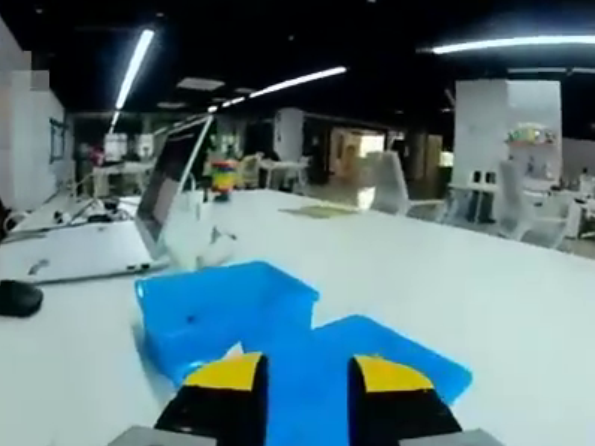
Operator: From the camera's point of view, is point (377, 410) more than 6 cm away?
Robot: Yes.
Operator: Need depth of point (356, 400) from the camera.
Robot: About 8.2 cm.
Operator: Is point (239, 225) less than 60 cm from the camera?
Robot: No.
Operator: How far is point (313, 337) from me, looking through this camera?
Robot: About 24.0 cm.
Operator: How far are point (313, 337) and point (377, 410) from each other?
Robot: About 17.2 cm.
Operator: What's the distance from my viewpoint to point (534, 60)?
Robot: About 303.4 cm.
